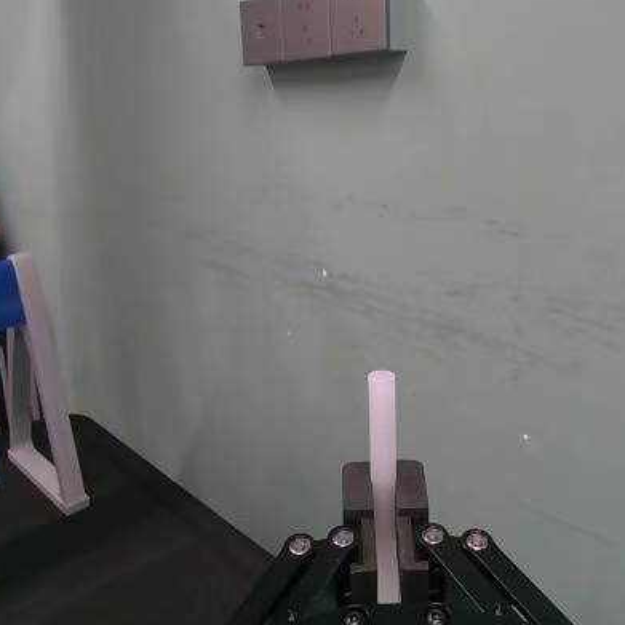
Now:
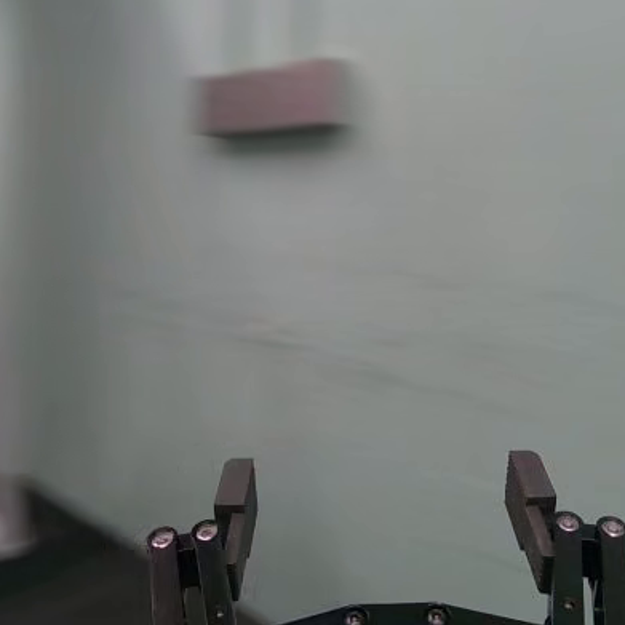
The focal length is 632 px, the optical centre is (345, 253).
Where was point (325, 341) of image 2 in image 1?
[387, 289]
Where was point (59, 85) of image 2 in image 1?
[107, 11]
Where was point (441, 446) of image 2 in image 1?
[513, 407]
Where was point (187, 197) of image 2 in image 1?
[240, 132]
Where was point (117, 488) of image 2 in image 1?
[189, 420]
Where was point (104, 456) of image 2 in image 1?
[175, 389]
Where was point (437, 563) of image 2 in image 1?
[506, 523]
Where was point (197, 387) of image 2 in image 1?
[259, 329]
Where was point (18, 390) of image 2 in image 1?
[93, 321]
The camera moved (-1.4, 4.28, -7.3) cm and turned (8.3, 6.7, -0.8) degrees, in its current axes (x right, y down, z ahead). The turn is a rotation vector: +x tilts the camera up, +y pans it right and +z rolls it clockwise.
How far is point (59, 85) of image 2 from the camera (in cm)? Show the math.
In image 1: (107, 11)
Lens distortion: small
Corrected for the turn = (107, 11) rotated by (-8.3, -6.7, 0.8) degrees = (34, 98)
Shift in x = 34 - 59 = -25 px
Pixels from centre = 34 - 345 = -311 px
Depth = (focal length · move right - pixels from centre · move ahead) / shift = (632 · (-1.4) - (-311) · (-7.3)) / (-25) = (-884.8 - 2270.3) / (-25) = -3155.1 / (-25) = 126.2 cm
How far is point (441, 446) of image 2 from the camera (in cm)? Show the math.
In image 1: (513, 407)
Lens distortion: small
Corrected for the turn = (513, 407) rotated by (-8.3, -6.7, 0.8) degrees = (439, 505)
Shift in y = 505 - 446 = 59 px
Pixels from centre = 505 - 253 = 252 px
Depth = (focal length · move down - pixels from centre · move ahead) / shift = (632 · 4.28 - 252 · (-7.3)) / 59 = (2704.96 - (-1839.6)) / 59 = 4544.56 / 59 = 77.0 cm
